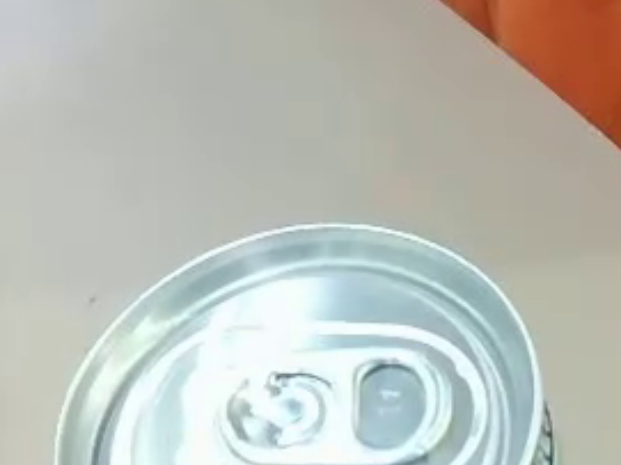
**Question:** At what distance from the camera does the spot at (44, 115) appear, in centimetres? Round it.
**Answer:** Roughly 40 cm

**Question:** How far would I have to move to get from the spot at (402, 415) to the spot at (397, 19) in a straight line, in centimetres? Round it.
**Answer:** Roughly 35 cm

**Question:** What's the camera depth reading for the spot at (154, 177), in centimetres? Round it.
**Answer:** Roughly 35 cm

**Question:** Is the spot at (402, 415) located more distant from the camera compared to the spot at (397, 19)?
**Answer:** No

